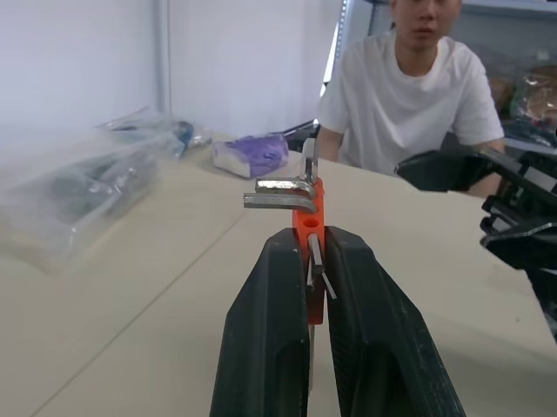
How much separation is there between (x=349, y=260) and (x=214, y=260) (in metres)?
0.32

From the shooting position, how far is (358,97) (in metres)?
0.90

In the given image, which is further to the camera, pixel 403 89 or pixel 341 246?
pixel 403 89

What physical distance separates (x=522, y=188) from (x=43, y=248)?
42.3 centimetres

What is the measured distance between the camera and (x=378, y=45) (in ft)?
2.86

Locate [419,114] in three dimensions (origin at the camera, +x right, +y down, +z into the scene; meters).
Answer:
(0.364, -0.251, 0.887)

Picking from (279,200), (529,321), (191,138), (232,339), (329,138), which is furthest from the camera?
(329,138)

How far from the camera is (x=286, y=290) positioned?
6.6 cm

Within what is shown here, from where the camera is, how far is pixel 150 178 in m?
0.49

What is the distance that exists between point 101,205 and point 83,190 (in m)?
0.03

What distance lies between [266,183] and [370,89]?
0.88 metres

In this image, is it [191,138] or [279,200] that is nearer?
[279,200]

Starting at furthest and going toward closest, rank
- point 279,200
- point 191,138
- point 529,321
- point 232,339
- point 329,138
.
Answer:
1. point 329,138
2. point 191,138
3. point 529,321
4. point 279,200
5. point 232,339

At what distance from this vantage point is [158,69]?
86.9 centimetres

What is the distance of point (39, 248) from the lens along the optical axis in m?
0.36

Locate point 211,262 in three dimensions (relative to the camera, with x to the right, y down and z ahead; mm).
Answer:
(-73, 57, 375)

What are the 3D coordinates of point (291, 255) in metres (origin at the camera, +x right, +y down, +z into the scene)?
(0.003, 0.010, 0.076)

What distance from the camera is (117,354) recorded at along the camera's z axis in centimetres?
26.5

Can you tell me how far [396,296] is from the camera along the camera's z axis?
2.75 inches

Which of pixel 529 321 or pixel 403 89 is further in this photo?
pixel 403 89

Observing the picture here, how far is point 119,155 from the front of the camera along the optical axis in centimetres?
46.1

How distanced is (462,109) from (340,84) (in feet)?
1.03

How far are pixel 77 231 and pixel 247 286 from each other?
361mm
